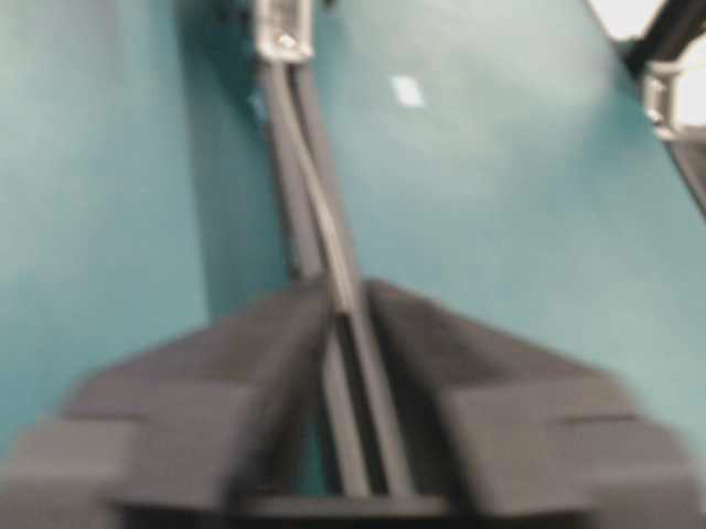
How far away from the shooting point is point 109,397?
0.106 m

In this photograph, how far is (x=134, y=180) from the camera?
0.280 m

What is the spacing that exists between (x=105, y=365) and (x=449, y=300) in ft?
0.627

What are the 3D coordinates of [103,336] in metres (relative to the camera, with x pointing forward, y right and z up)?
(0.119, -0.040, -0.013)

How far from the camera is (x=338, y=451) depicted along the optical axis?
0.646 ft

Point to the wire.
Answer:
[321,211]

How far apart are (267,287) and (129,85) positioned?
116 mm

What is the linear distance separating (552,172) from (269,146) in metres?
0.144

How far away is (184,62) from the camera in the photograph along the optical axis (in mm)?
323

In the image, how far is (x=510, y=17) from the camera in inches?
15.59

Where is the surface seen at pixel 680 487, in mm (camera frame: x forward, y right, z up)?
(87, 42, -28)

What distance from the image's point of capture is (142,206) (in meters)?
0.274

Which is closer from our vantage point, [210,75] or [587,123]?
[210,75]

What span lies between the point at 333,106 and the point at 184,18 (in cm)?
8.6

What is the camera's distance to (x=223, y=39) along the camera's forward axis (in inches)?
13.26

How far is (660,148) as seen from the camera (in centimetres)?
36.1

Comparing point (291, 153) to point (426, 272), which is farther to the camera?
point (426, 272)

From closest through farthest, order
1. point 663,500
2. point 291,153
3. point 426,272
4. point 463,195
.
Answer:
1. point 663,500
2. point 291,153
3. point 426,272
4. point 463,195
